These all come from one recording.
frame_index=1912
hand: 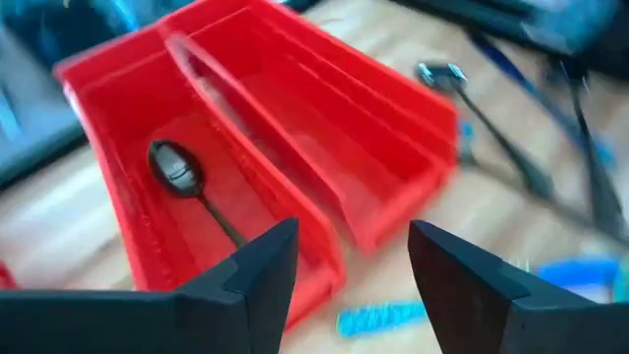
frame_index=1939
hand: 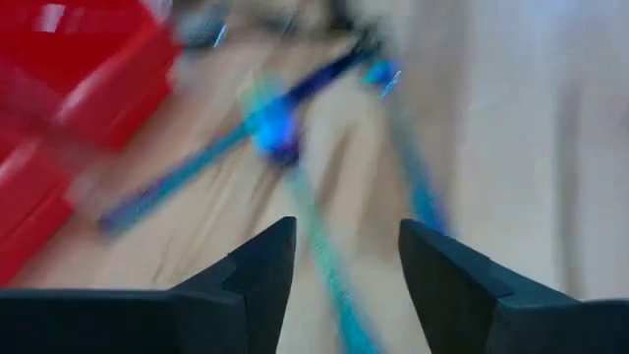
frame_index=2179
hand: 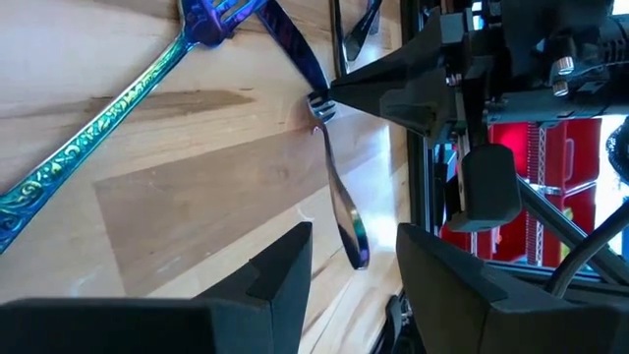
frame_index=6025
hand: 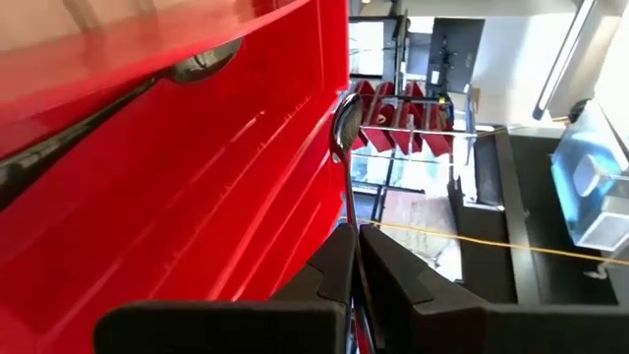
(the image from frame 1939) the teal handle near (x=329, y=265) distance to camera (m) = 0.16
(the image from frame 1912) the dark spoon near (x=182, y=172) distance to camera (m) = 0.30
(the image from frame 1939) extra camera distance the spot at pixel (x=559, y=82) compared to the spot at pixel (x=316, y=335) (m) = 0.05
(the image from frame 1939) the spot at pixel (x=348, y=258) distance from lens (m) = 0.16
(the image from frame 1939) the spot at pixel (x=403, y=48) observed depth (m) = 0.24
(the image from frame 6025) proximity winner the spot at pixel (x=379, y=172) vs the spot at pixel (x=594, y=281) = spot at pixel (x=594, y=281)
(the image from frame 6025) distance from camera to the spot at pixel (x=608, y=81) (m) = 2.97
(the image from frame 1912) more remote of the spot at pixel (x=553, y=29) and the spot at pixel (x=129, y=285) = spot at pixel (x=553, y=29)
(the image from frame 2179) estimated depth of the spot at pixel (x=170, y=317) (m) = 0.03
